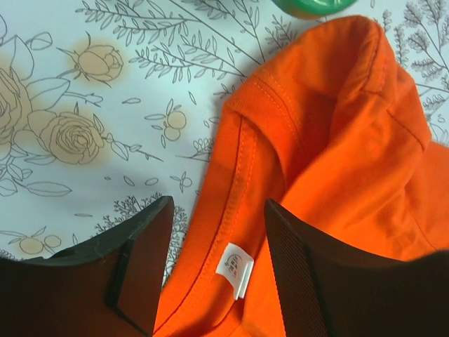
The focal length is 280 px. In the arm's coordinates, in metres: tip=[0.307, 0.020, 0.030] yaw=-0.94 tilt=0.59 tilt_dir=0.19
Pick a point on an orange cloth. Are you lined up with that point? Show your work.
Orange cloth: pixel (325, 135)
Spot straight below the gripper: (209, 192)
Error right in the picture ≈ 0.066 m
Error up in the picture ≈ 0.034 m
Picture right, in the arm's axes = (cos(yaw), sin(yaw)) = (cos(-0.94), sin(-0.94)) = (0.590, -0.808)
Picture up, in the arm's axes = (-sin(yaw), cos(yaw)) = (0.808, 0.590)
Move = error right × picture right + error up × picture up = 0.066 × (0.590, -0.808) + 0.034 × (0.808, 0.590) = (0.066, -0.033) m
Goal = tip + move = (0.307, 0.020) + (0.066, -0.033) = (0.373, -0.013) m
Length of the move = √(0.066² + (-0.033)²) = 0.074 m
Lined up (within 0.02 m)? 0.074 ≥ 0.02, so no
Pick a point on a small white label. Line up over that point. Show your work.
Small white label: pixel (236, 265)
Spot straight below the gripper: (209, 192)
Error right in the picture ≈ 0.016 m
Error up in the picture ≈ -0.050 m
Picture right, in the arm's axes = (cos(yaw), sin(yaw)) = (cos(-0.94), sin(-0.94)) = (0.590, -0.808)
Picture up, in the arm's axes = (-sin(yaw), cos(yaw)) = (0.808, 0.590)
Move = error right × picture right + error up × picture up = 0.016 × (0.590, -0.808) + (-0.050) × (0.808, 0.590) = (-0.031, -0.042) m
Goal = tip + move = (0.307, 0.020) + (-0.031, -0.042) = (0.276, -0.022) m
Length of the move = √((-0.031)² + (-0.042)²) = 0.052 m
Lined up already (within 0.02 m)? 0.052 ≥ 0.02, so no
